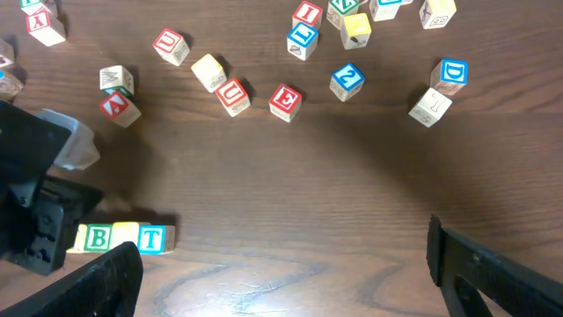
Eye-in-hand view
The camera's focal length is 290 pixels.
(1) depth from camera for pixel <327, 264>
Reply in plain English.
Solution: The photo places pixel <327, 264> at a depth of 12.8 inches.
(2) depth of pixel <186, 261>
Reply in plain English.
Solution: Pixel <186, 261> lies at roughly 13.1 inches from the camera.
(3) How far off is pixel <461, 58> from whoever took this picture? Reply in plain English.
Solution: Pixel <461, 58> is at a depth of 15.0 inches.
(4) Estimate the camera's range to pixel <394, 209>. Reply in plain English.
Solution: Pixel <394, 209> sits 13.2 inches from the camera.
(5) For this image, determine the depth of pixel <523, 210>. Reply in plain English.
Solution: From the viewpoint of this photo, pixel <523, 210> is 13.0 inches away.
(6) Give me the depth of pixel <325, 61>. Reply in plain English.
Solution: The estimated depth of pixel <325, 61> from the camera is 15.3 inches.
(7) Could you tell me how far apart pixel <523, 210> and pixel <394, 209> really are? Reply in plain English.
Solution: The real-world distance between pixel <523, 210> and pixel <394, 209> is approximately 5.9 inches.
(8) If I drew a straight line from pixel <327, 264> to pixel <243, 48>, how long would it be? Reply in plain English.
Solution: Taking depth into account, pixel <327, 264> and pixel <243, 48> are 11.9 inches apart.
